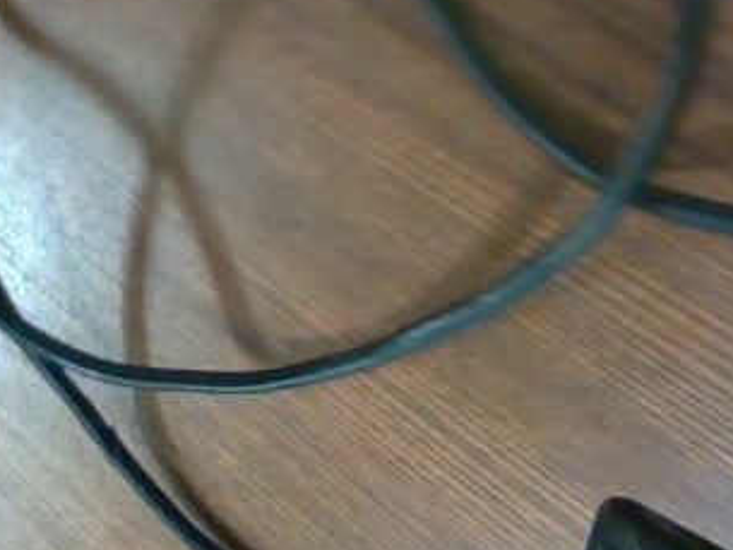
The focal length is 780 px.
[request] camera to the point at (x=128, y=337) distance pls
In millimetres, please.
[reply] 218
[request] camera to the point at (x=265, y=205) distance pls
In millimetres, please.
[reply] 199
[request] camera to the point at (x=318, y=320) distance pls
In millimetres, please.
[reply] 198
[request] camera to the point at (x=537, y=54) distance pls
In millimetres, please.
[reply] 173
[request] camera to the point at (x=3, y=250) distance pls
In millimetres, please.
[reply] 230
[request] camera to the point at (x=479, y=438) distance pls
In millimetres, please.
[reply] 189
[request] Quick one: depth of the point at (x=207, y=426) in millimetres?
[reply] 213
